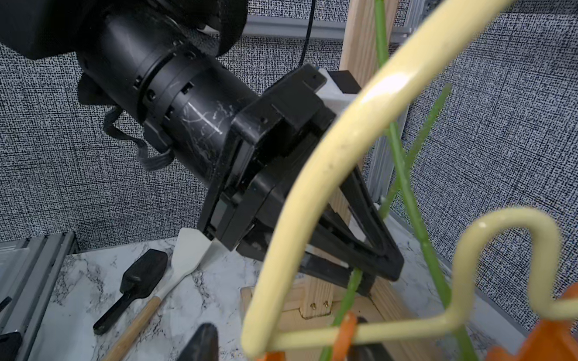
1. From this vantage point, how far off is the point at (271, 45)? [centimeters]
57.9cm
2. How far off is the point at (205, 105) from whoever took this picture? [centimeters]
14.7cm
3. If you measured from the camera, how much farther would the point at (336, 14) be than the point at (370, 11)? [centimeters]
30.7cm
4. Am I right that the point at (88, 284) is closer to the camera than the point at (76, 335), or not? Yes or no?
no
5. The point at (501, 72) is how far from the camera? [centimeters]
52.5cm
